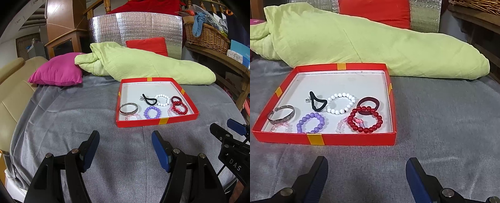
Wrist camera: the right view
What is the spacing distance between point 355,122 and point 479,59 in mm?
418

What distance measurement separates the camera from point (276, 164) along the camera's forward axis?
22.4cm

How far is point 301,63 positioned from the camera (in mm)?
475

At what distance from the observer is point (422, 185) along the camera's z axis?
8.0cm

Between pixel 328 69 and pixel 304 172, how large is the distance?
1.051 feet

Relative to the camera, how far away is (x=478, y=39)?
91.8 centimetres

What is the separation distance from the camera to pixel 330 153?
251 mm

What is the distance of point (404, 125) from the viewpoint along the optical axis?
30.9cm

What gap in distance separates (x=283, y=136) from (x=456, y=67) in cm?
47.2

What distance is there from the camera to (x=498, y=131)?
0.985ft

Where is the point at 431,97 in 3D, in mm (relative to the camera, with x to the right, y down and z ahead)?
(138, -11, 393)

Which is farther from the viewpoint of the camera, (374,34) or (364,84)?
(374,34)

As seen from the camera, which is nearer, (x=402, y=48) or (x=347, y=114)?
(x=347, y=114)

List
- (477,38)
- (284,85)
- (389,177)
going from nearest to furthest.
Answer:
(389,177)
(284,85)
(477,38)

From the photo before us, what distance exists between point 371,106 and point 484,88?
14.63 inches

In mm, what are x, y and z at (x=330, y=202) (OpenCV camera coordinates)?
(-57, 131, 185)

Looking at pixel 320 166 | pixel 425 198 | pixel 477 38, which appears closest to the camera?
pixel 425 198

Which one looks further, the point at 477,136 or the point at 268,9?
the point at 268,9

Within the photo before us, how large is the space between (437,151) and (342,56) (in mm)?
359

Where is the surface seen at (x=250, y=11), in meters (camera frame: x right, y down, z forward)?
(-0.736, -0.570, 0.702)

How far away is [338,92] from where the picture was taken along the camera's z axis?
1.272 ft

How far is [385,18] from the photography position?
0.86 m

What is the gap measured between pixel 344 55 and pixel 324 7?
0.69m
